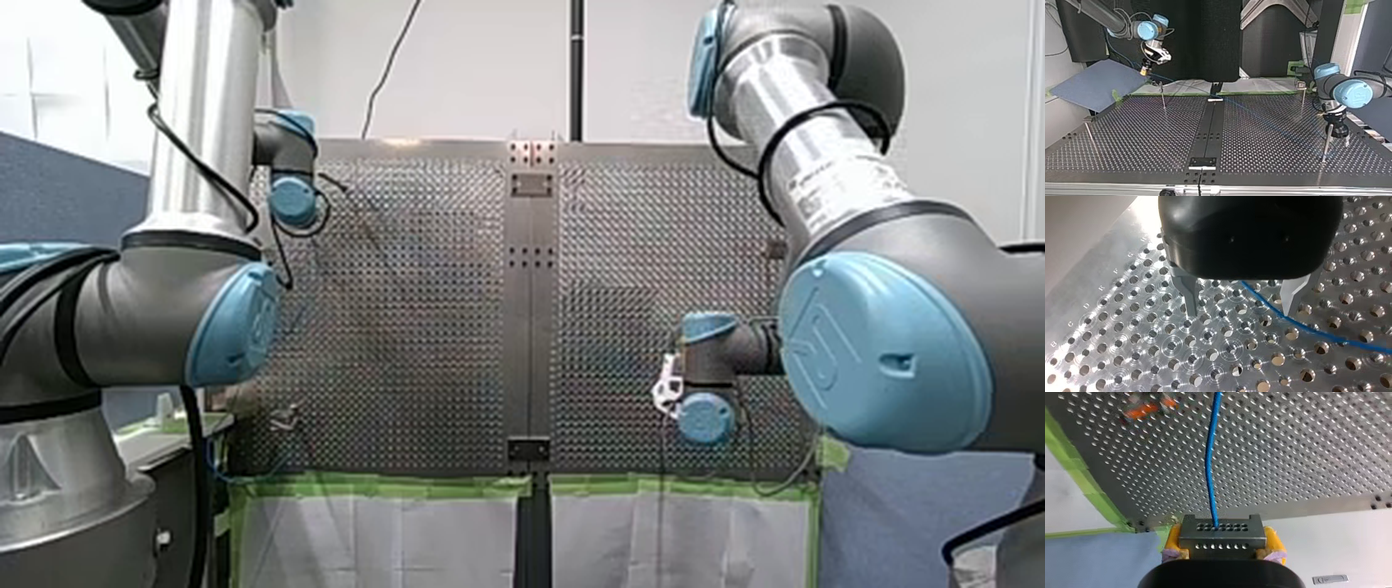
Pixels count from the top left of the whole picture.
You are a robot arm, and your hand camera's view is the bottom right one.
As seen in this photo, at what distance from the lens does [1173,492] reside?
0.474m

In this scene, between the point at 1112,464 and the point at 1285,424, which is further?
the point at 1112,464

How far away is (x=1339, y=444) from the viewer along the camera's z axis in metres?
0.380

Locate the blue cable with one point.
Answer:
[1209,461]

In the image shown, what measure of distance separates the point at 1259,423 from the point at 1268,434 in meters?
0.028

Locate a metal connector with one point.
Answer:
[1221,535]

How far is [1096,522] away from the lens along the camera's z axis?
0.563 m

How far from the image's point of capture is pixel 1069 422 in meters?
0.354

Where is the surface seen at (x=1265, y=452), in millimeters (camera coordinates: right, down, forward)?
(74, -71, 393)

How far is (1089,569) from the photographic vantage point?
29.64 inches

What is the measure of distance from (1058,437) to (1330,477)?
450 mm

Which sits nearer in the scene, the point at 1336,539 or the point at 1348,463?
the point at 1348,463

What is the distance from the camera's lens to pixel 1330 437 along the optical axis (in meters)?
0.371

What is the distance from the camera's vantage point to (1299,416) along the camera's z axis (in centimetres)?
34.8

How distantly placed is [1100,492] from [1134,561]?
353mm

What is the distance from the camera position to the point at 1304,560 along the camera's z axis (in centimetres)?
91.4

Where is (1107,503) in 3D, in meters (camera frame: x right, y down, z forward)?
(-0.227, 0.013, 0.502)

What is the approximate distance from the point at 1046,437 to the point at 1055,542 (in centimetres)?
43.3
